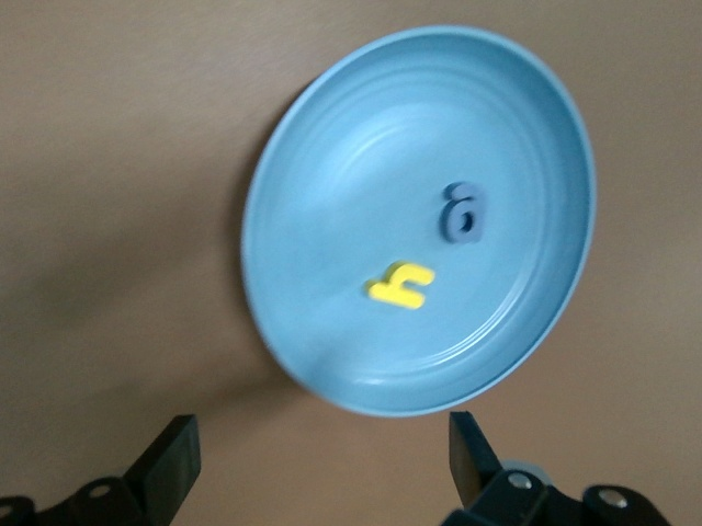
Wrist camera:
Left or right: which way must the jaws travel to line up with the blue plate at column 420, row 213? Should be right.
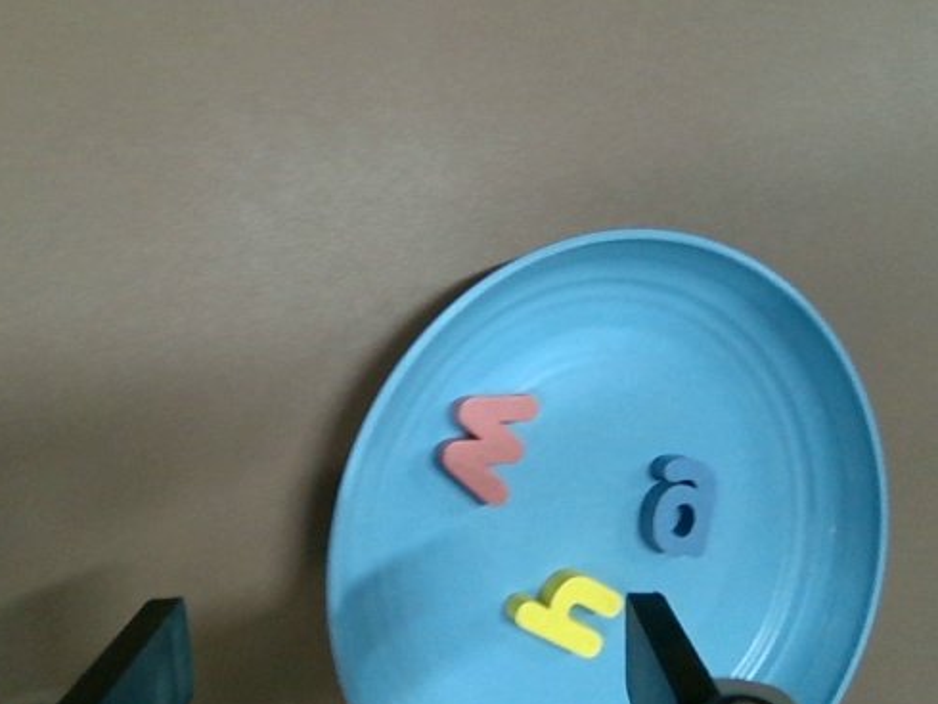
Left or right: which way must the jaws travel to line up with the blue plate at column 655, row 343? Should be right.
